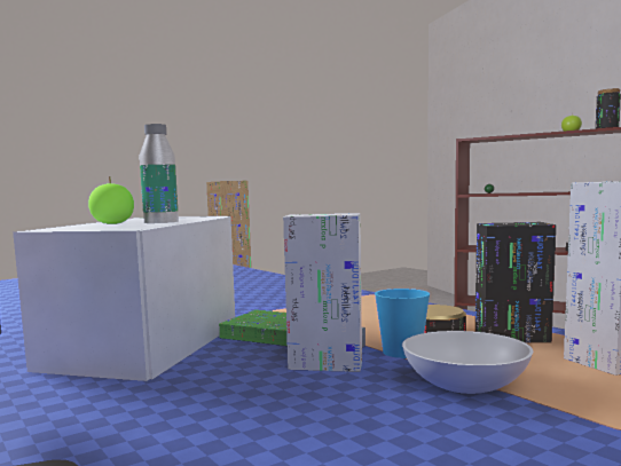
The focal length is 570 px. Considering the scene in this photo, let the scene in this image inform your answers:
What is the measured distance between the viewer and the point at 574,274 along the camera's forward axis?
0.69m

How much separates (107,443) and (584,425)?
42.6 centimetres

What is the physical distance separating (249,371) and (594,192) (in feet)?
1.46

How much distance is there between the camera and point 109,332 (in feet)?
2.15

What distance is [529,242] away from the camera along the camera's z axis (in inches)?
30.22

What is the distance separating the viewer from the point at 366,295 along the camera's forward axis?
44.74 inches

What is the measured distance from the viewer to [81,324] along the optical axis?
664 millimetres

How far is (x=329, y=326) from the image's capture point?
67.0 cm

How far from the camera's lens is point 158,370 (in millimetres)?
670

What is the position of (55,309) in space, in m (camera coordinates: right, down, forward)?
(-0.310, 0.093, 0.671)

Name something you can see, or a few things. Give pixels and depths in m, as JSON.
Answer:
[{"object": "box", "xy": [323, 292], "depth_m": 0.668}, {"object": "cup", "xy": [400, 317], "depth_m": 0.709}]

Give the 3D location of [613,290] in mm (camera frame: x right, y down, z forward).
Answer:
(330, 64, 642)

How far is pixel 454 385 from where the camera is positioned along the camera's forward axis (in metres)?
0.57
